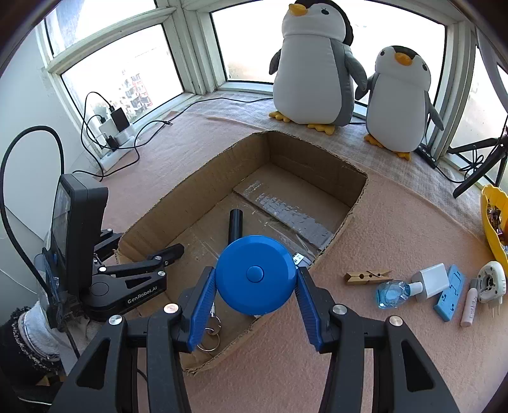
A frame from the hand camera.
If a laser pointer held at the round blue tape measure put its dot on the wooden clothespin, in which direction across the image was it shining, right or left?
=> right
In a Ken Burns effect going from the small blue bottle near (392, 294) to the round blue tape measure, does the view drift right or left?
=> left
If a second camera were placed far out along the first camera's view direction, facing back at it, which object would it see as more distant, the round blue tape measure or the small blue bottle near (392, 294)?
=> the round blue tape measure
